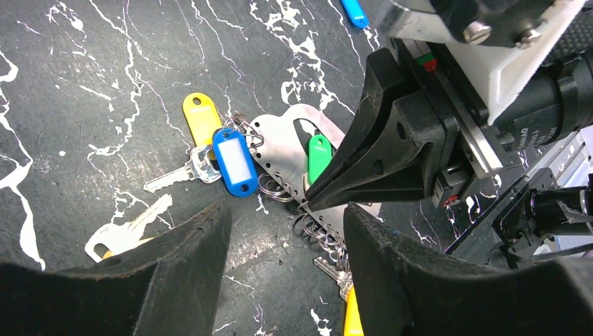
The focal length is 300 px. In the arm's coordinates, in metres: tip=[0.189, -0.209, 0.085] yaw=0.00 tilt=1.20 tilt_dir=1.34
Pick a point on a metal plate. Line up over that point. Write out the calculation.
Metal plate: pixel (280, 155)
Going straight down, the gripper lands at: (234, 219)
Gap right in the image ≈ 0.034 m
Gap up in the image ≈ 0.050 m
Image right, in the arm's axes = (cos(yaw), sin(yaw)) = (cos(0.00), sin(0.00)) = (1.000, 0.000)
Image up, in the arm's axes = (-sin(yaw), cos(yaw)) = (0.000, 1.000)
Move = gap right · image right + gap up · image up = 0.034 · (1.000, 0.000) + 0.050 · (0.000, 1.000) = (0.034, 0.050) m
Target = tip + move = (0.189, -0.209) + (0.034, 0.050) = (0.223, -0.159) m
Distance to move = √(0.034² + 0.050²) = 0.060 m
Lined up before moving (within 0.02 m)? 0.060 ≥ 0.02, so no
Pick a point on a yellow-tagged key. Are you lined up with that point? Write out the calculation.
Yellow-tagged key: pixel (201, 112)
Going straight down, the gripper lands at: (234, 219)
Gap right in the image ≈ -0.029 m
Gap up in the image ≈ 0.071 m
Image right, in the arm's axes = (cos(yaw), sin(yaw)) = (cos(0.00), sin(0.00)) = (1.000, 0.000)
Image up, in the arm's axes = (-sin(yaw), cos(yaw)) = (0.000, 1.000)
Move = gap right · image right + gap up · image up = -0.029 · (1.000, 0.000) + 0.071 · (0.000, 1.000) = (-0.029, 0.071) m
Target = tip + move = (0.189, -0.209) + (-0.029, 0.071) = (0.160, -0.138) m
Distance to move = √((-0.029)² + 0.071²) = 0.077 m
Lined up (within 0.02 m)? 0.077 ≥ 0.02, so no
